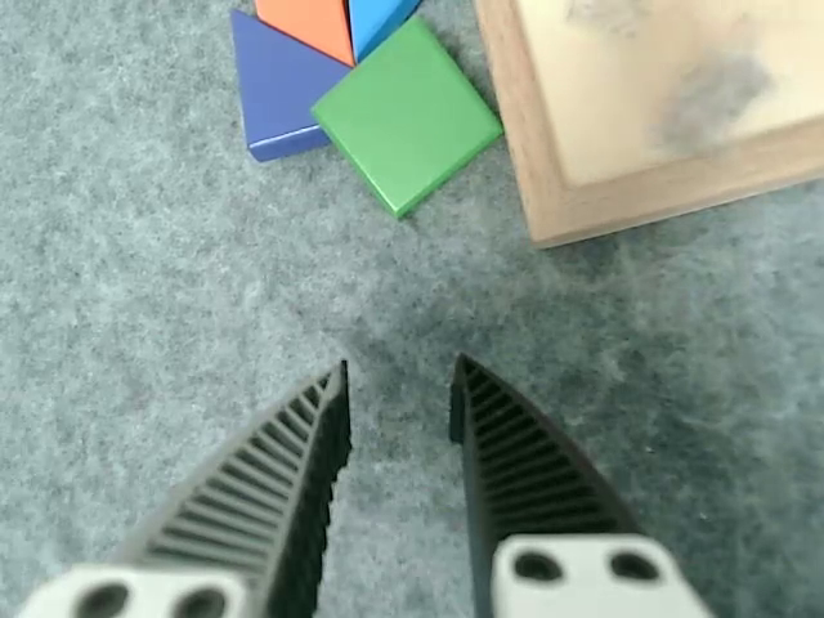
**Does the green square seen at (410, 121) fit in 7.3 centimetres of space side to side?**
Yes

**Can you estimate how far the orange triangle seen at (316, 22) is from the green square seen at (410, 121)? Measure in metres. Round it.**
0.05 metres

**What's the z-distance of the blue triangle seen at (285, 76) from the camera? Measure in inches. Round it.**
6 inches

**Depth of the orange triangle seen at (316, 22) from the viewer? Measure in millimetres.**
161 millimetres

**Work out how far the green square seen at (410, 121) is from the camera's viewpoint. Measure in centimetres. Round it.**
14 centimetres

